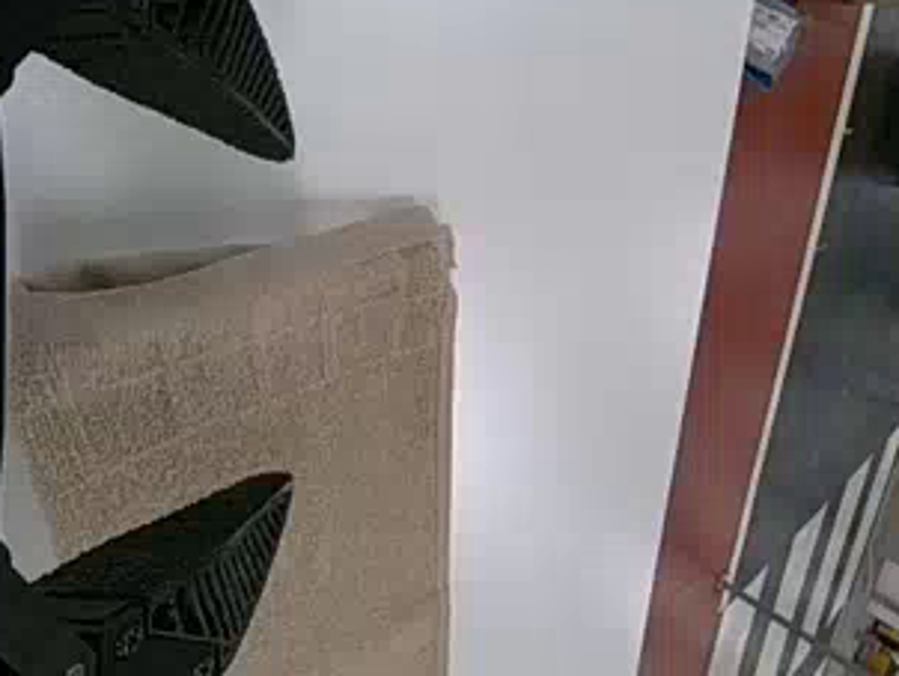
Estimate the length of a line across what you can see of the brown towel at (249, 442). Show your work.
Real span ≈ 17.3 cm
Opposite edges: (25, 442), (448, 442)
Apparent span = 448 - 25 = 423 px
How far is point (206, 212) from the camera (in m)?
0.232
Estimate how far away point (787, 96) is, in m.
2.273
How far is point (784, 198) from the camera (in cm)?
252.6
